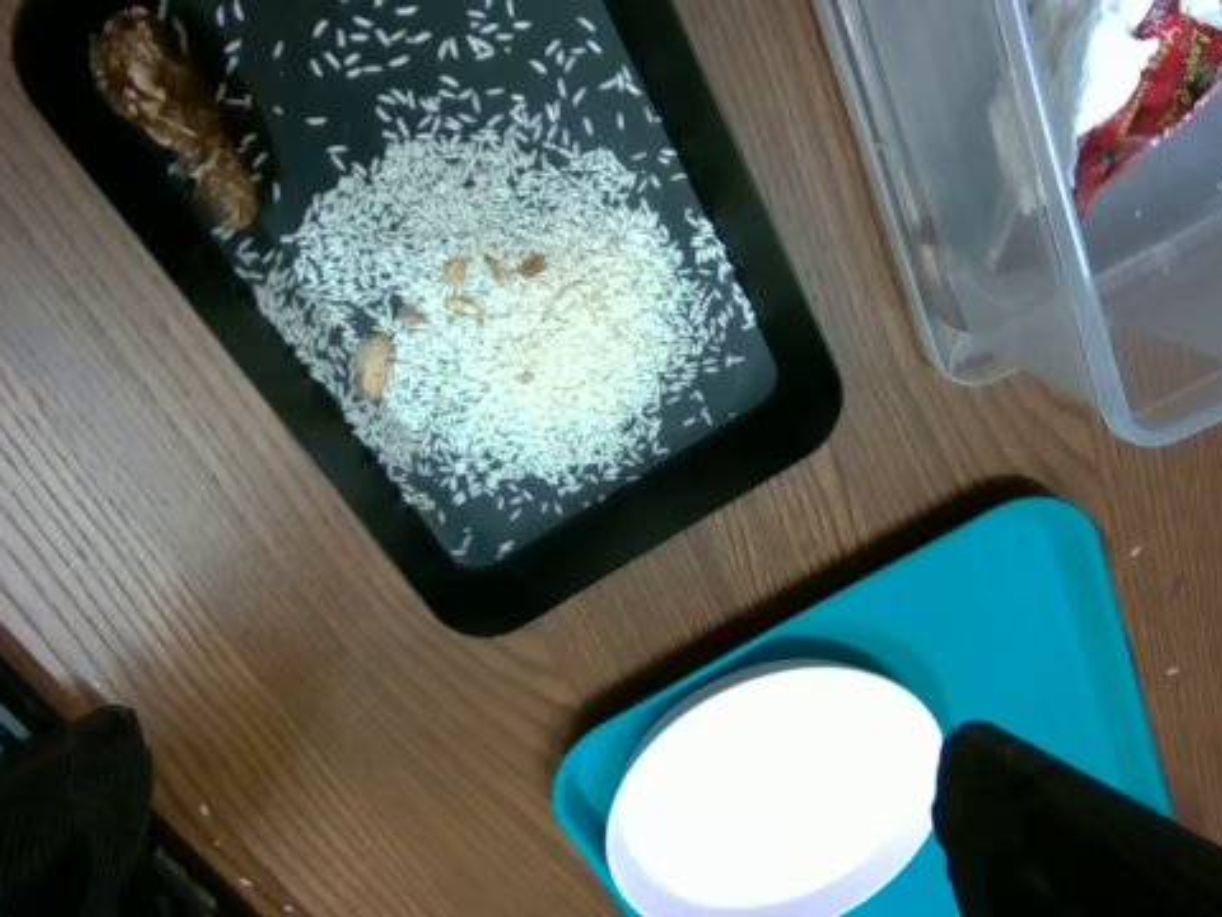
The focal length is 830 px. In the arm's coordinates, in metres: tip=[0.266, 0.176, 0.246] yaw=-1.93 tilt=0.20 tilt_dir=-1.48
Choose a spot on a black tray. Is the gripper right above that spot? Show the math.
Black tray: at (484, 599)
Where the gripper would land: (435, 320)
Gap right in the picture ≈ 0.016 m
Gap up in the picture ≈ -0.123 m
Picture right, in the arm's axes = (cos(yaw), sin(yaw)) = (cos(-1.93), sin(-1.93)) = (-0.352, -0.936)
Picture up, in the arm's axes = (-sin(yaw), cos(yaw)) = (0.936, -0.352)
Move = gap right * picture right + gap up * picture up = 0.016 * (-0.352, -0.936) + (-0.123) * (0.936, -0.352) = (-0.121, 0.028) m
Target = tip + move = (0.266, 0.176) + (-0.121, 0.028) = (0.145, 0.204) m
Length of the move = sqrt((-0.121)^2 + 0.028^2) = 0.124 m
Lined up (within 0.02 m)? 0.124 >= 0.02, so no
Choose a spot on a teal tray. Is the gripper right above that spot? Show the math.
Teal tray: at (983, 620)
Where the gripper would land: (435, 320)
Gap right in the picture ≈ 0.278 m
Gap up in the picture ≈ -0.166 m
Picture right, in the arm's axes = (cos(yaw), sin(yaw)) = (cos(-1.93), sin(-1.93)) = (-0.352, -0.936)
Picture up, in the arm's axes = (-sin(yaw), cos(yaw)) = (0.936, -0.352)
Move = gap right * picture right + gap up * picture up = 0.278 * (-0.352, -0.936) + (-0.166) * (0.936, -0.352) = (-0.253, -0.202) m
Target = tip + move = (0.266, 0.176) + (-0.253, -0.202) = (0.013, -0.026) m
Length of the move = sqrt((-0.253)^2 + (-0.202)^2) = 0.324 m
Lined up (within 0.02 m)? 0.324 >= 0.02, so no
